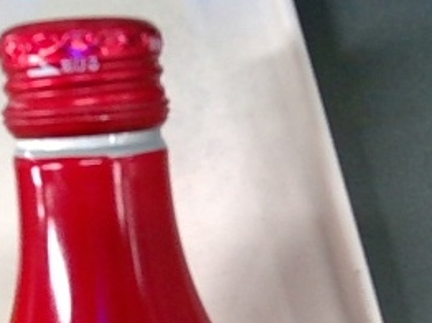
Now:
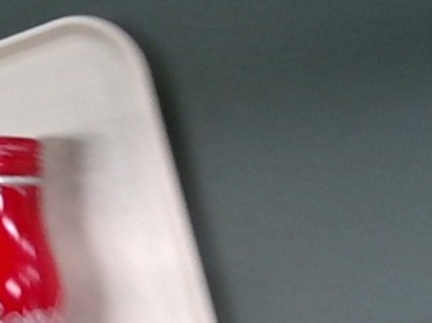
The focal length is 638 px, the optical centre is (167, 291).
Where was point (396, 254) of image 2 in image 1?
out of view
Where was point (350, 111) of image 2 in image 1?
out of view
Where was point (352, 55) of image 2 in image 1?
out of view
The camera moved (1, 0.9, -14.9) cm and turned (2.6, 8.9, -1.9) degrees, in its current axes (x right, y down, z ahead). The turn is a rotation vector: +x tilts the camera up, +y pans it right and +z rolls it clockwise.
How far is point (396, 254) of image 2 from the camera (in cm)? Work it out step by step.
Match in image 1: out of view, so can't triangulate
Depth by eye ≈ 30.4 cm
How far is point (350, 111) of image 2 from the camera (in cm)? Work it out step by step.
Match in image 1: out of view, so can't triangulate
Depth by eye ≈ 29.6 cm
